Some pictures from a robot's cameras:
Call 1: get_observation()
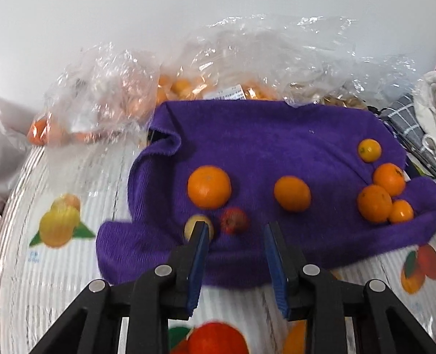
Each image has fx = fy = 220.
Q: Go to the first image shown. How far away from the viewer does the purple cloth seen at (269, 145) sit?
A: ~26.8 cm
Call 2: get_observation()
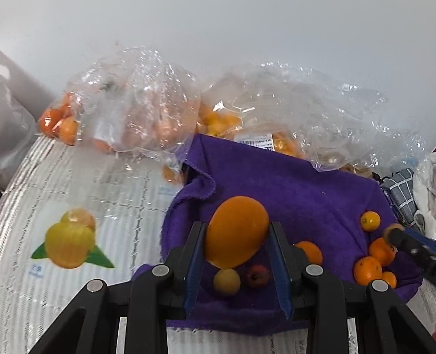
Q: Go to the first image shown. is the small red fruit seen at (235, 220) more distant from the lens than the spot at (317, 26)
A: no
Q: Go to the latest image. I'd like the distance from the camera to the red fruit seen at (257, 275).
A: ~18.5 cm
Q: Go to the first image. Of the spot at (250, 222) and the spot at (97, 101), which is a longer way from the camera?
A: the spot at (97, 101)
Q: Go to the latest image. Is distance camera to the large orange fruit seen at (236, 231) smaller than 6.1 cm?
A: no
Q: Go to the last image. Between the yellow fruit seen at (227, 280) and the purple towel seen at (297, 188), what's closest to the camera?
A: the yellow fruit
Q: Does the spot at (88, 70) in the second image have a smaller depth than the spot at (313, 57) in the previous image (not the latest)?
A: yes
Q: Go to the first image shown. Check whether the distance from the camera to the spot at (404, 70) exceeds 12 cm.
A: yes
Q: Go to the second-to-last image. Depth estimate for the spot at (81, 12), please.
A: ~23.7 cm
